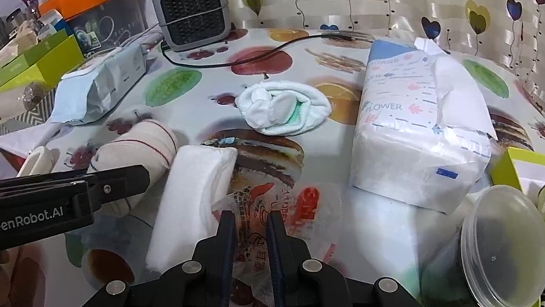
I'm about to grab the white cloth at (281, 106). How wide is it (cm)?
4.2 cm

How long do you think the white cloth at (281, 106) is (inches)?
2.9 in

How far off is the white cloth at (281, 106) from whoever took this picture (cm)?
18.2 cm

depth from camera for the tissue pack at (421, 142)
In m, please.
0.111 m

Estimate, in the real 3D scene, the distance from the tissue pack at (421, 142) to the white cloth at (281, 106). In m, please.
0.103 m

